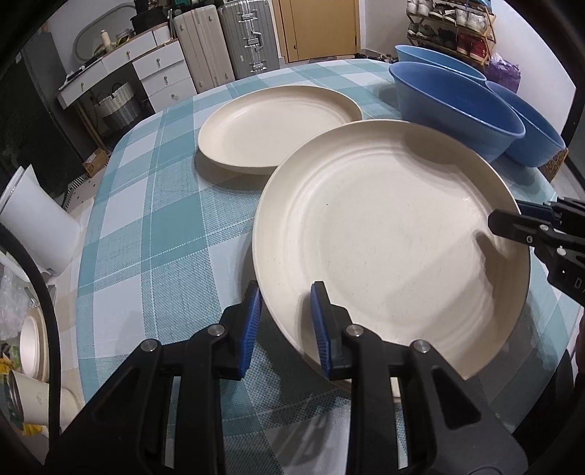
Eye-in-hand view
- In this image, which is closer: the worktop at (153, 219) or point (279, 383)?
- point (279, 383)
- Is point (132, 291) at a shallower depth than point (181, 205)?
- yes
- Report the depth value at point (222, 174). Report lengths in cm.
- 26.4 centimetres
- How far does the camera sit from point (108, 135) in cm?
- 157.2 centimetres
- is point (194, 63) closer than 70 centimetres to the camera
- no
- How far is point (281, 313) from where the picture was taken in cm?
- 11.8 centimetres
